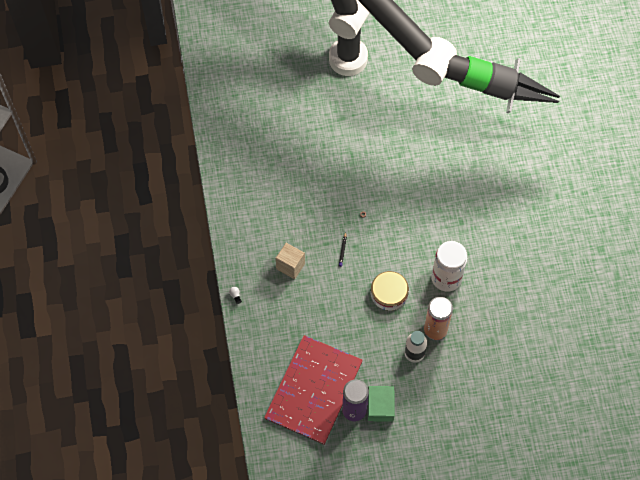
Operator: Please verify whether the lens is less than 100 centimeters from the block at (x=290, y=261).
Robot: No
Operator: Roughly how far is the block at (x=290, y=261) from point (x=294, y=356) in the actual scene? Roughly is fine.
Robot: Approx. 21 centimeters
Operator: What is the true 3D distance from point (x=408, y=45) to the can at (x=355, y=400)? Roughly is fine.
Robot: Approx. 77 centimeters
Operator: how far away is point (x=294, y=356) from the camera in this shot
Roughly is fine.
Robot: Approx. 288 centimeters
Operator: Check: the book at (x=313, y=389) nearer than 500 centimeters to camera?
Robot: Yes
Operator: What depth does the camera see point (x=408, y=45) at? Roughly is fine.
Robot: Approx. 283 centimeters
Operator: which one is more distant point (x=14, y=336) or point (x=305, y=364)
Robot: Point (x=14, y=336)
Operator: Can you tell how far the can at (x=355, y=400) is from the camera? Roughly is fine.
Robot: Approx. 272 centimeters
